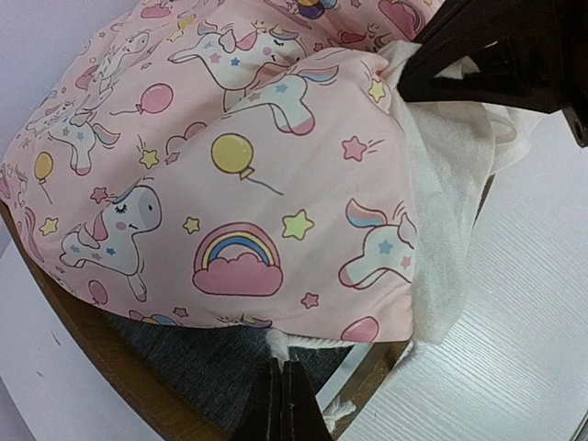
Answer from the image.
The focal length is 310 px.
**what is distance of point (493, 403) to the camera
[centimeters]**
20.5 centimeters

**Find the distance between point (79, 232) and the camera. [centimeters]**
12.2 centimeters

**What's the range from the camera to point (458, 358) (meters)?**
0.226 meters

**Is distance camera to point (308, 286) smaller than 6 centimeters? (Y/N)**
N

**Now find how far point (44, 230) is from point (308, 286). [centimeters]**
14.0 centimeters

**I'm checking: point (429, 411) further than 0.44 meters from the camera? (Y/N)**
N

